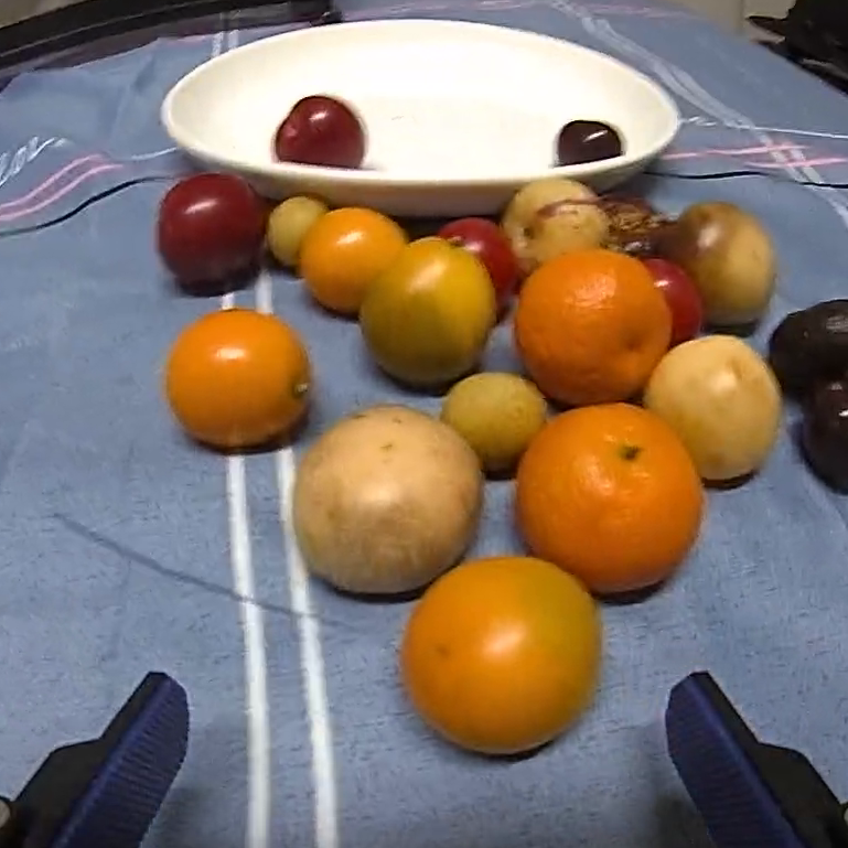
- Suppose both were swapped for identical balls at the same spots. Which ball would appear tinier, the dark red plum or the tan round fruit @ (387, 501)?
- The dark red plum
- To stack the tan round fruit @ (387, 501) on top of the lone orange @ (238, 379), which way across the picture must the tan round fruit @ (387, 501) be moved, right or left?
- Left
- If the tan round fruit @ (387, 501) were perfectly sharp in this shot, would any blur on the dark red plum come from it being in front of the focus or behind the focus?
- Behind the focus
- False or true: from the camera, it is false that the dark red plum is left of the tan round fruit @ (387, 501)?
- False
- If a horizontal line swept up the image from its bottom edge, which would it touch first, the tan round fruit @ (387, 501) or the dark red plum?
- The tan round fruit
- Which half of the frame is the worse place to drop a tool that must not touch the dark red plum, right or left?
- Left
